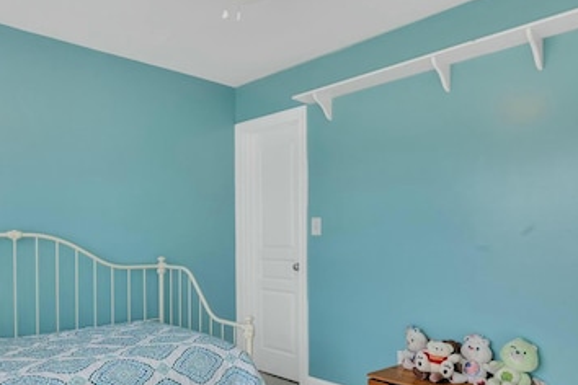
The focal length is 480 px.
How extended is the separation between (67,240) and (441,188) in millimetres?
2281

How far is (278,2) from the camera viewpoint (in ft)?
8.58

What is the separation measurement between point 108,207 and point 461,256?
221 cm

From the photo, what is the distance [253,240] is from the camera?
3903 mm

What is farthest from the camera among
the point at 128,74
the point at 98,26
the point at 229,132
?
the point at 229,132

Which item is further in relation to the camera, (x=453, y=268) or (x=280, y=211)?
(x=280, y=211)

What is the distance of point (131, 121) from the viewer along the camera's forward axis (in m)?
3.30

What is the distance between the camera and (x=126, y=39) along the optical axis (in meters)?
3.01

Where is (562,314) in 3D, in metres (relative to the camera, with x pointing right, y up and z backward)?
(1.27, -0.58, -2.36)

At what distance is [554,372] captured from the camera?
7.73ft

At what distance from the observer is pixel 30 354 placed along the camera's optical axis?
2.11m

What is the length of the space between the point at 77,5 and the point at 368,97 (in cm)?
179

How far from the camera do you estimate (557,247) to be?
2.41 meters

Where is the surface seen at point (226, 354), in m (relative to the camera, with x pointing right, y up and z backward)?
(-0.34, -0.86, -2.43)

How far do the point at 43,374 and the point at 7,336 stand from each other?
964mm

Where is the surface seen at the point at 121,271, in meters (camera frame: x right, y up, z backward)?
(-1.16, -0.55, -3.13)

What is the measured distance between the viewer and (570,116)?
2.42 meters

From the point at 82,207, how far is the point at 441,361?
233 cm

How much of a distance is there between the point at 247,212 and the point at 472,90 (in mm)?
1911

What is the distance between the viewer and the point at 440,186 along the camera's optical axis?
9.28 feet

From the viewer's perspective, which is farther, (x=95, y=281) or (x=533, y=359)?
(x=95, y=281)

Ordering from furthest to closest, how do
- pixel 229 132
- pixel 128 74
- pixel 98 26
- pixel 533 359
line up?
pixel 229 132 > pixel 128 74 > pixel 98 26 > pixel 533 359

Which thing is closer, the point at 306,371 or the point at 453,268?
the point at 453,268
